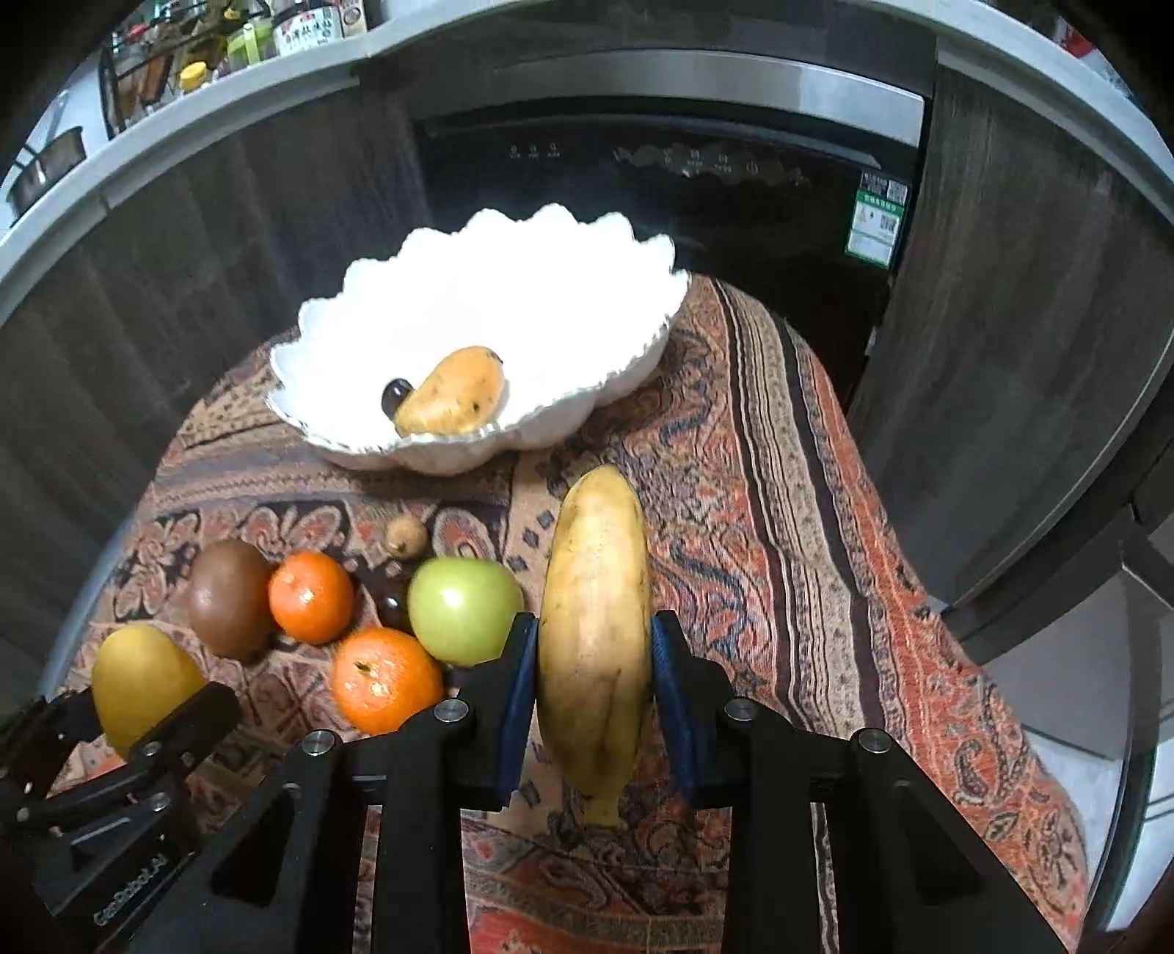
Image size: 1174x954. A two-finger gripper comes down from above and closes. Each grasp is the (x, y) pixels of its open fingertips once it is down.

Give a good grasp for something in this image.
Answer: [[288, 658], [357, 555]]

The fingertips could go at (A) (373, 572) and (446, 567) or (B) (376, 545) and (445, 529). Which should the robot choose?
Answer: B

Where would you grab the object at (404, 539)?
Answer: [[376, 569], [442, 517]]

